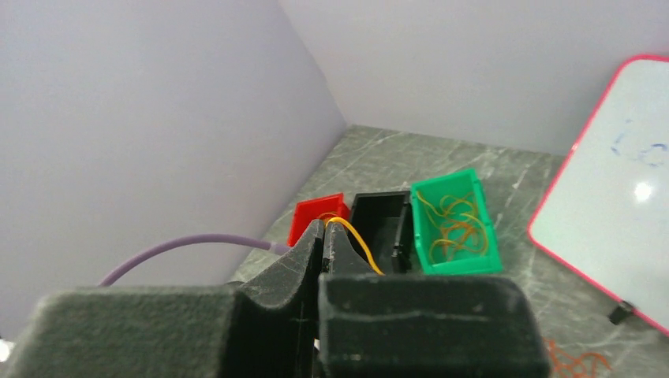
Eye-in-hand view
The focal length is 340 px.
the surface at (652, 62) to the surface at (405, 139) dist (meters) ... 0.492
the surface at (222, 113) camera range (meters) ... 0.759
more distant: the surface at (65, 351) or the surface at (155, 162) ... surface at (155, 162)
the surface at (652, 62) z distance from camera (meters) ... 0.437
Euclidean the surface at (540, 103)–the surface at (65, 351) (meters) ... 0.696
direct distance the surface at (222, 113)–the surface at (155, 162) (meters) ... 0.178
